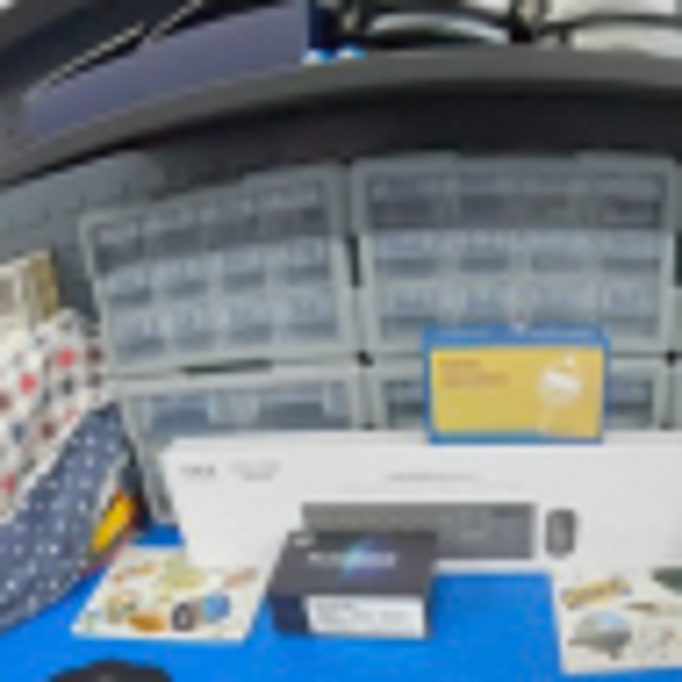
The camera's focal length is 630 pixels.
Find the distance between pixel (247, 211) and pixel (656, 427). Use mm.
442 mm.

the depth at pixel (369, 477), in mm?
568 mm.

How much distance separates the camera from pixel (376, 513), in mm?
577 mm.

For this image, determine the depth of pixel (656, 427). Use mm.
551 mm.

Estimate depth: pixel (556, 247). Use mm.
533 mm.

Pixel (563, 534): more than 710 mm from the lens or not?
No.

